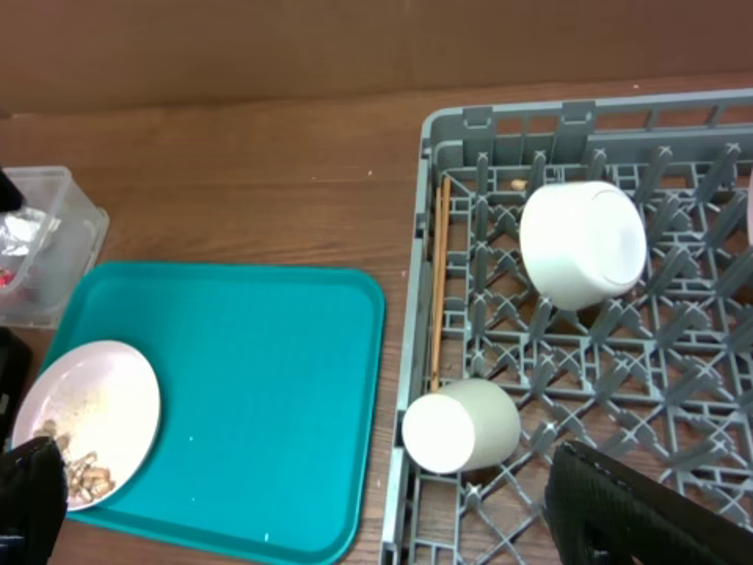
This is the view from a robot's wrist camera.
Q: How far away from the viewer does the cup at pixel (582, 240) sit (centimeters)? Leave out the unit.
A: 41.5
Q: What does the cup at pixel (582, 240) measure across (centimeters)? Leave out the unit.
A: 10.7
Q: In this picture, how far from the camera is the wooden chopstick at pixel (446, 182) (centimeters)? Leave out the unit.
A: 58.0
